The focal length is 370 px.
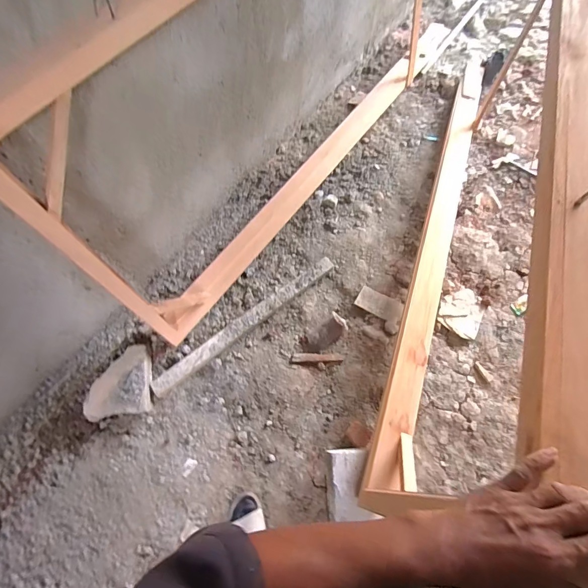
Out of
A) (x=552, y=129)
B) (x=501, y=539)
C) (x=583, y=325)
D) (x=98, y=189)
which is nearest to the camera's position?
(x=501, y=539)

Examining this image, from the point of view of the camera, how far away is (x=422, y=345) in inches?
48.96

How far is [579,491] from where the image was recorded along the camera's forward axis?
0.990 feet

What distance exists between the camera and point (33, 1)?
0.697m

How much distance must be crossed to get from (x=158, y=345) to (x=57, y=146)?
2.652 ft

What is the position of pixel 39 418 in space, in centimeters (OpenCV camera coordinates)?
(-84.9, 41.4, 122.0)

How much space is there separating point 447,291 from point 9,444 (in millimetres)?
1646

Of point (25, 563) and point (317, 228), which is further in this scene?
point (317, 228)

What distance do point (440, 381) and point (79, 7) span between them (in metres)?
1.456

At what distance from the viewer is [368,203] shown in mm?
1648

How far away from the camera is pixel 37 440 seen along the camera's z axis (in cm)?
121.4

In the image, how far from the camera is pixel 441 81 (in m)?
1.914

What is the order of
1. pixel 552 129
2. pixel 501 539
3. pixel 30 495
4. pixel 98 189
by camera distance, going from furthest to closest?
1. pixel 30 495
2. pixel 98 189
3. pixel 552 129
4. pixel 501 539

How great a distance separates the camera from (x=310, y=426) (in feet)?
4.173

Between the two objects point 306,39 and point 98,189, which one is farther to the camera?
point 306,39

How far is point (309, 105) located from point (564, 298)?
1.578m

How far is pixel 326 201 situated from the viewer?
160.7 centimetres

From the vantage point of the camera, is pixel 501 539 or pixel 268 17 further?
pixel 268 17

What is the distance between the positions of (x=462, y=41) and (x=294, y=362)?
206.5cm

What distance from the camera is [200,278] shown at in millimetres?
1374

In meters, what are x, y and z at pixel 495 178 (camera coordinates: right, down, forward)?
(0.945, -0.539, 1.714)

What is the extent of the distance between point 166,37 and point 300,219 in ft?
2.631

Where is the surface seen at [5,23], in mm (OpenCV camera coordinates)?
(-534, -501, 676)
